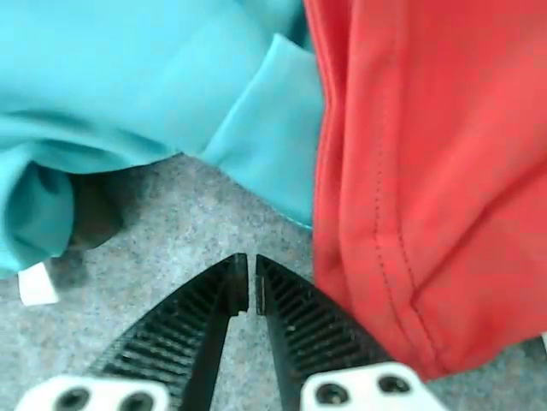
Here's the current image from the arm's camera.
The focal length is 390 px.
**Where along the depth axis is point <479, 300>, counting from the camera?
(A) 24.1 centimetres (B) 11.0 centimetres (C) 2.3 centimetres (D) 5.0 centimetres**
B

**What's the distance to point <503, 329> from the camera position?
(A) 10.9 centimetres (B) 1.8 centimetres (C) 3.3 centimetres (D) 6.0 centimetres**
A

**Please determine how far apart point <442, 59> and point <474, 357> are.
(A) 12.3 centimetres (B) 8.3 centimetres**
B

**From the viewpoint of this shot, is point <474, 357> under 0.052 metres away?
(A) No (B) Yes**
A

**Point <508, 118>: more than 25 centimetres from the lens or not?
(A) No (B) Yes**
A

